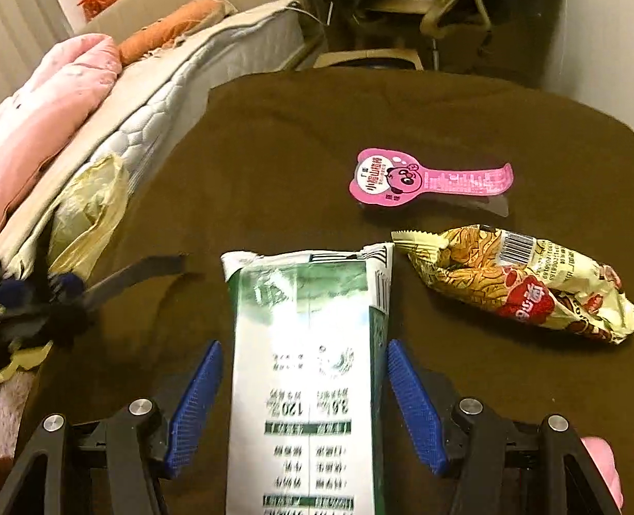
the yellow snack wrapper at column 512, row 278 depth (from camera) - 0.118 m
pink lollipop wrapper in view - yep
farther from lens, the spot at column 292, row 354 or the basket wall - not in this picture
